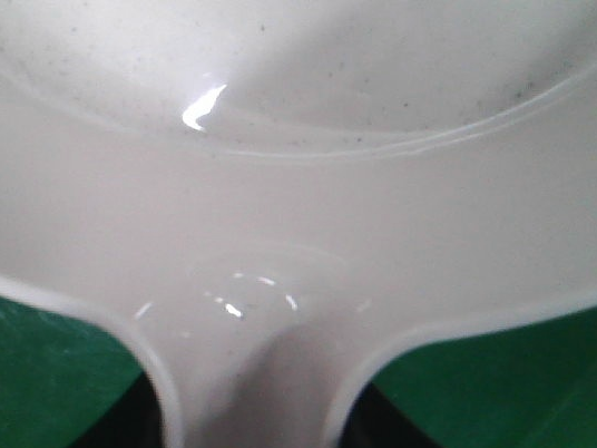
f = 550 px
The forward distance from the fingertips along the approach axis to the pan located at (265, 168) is 2.5cm.
